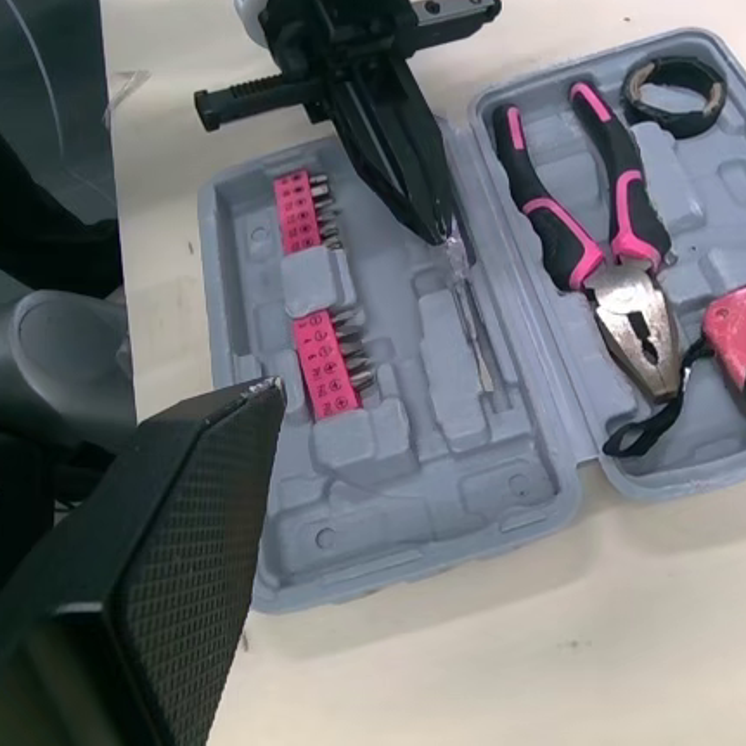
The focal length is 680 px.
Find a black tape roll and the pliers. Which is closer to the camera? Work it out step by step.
Black tape roll: at (682, 71), depth ≈ 31.1 cm
Pliers: at (632, 312), depth ≈ 25.1 cm
Compare the depths: 25.1 < 31.1
Closer to the camera: pliers
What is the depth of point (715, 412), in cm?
23.5
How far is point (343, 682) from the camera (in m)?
0.221
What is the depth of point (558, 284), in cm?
26.7
